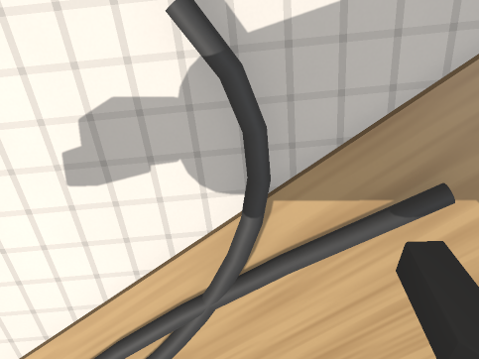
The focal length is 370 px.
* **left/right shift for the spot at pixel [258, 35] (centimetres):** right: 1.6
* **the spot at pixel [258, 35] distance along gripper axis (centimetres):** 3.5
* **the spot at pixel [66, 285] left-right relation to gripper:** left
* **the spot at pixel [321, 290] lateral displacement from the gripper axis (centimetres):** right: 3.9
